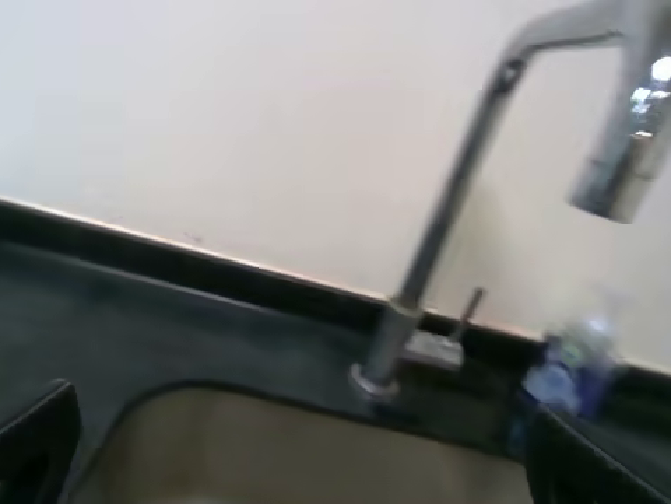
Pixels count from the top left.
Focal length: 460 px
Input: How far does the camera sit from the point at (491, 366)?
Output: about 24.0 in
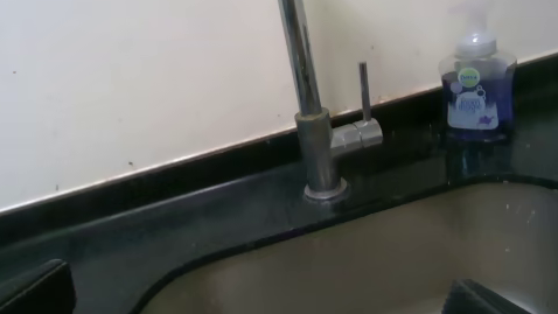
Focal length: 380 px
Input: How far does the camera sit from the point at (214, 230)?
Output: about 17.0 in
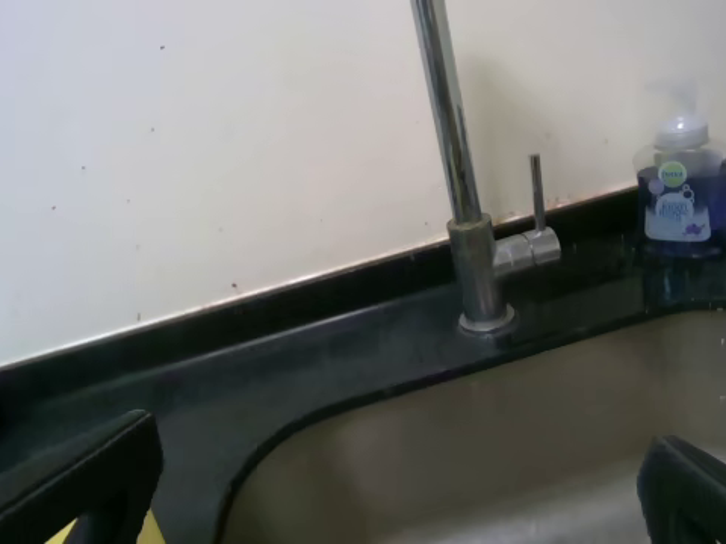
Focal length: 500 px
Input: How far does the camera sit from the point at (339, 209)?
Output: about 20.0 in
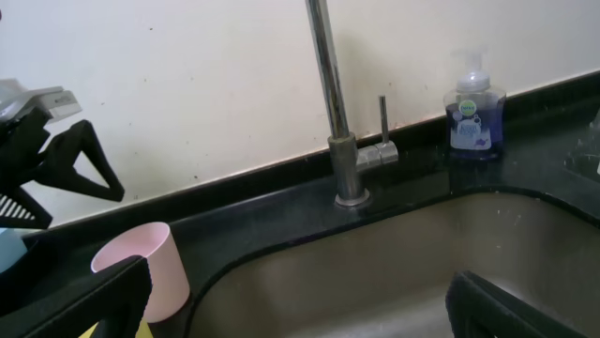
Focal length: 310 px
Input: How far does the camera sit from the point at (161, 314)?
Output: about 12.7 in
